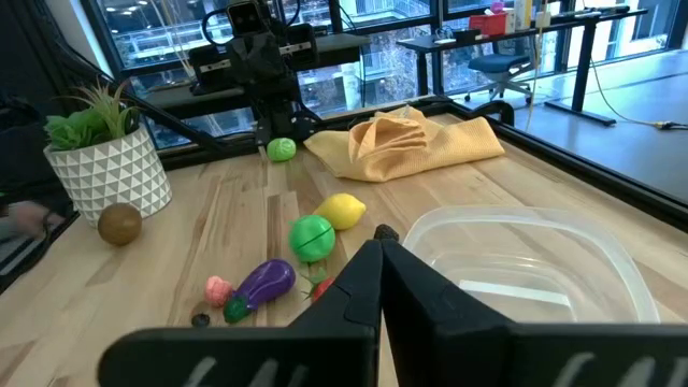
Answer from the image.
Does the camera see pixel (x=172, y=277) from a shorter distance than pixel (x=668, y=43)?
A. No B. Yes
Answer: B
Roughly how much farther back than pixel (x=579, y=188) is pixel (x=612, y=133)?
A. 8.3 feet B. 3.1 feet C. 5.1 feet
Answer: A
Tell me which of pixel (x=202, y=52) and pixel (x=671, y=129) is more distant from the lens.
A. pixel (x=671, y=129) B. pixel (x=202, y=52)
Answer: A
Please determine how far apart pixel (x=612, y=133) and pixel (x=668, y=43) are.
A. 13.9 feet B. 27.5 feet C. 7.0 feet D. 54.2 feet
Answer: C
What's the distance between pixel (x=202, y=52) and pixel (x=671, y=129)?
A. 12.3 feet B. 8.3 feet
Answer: A
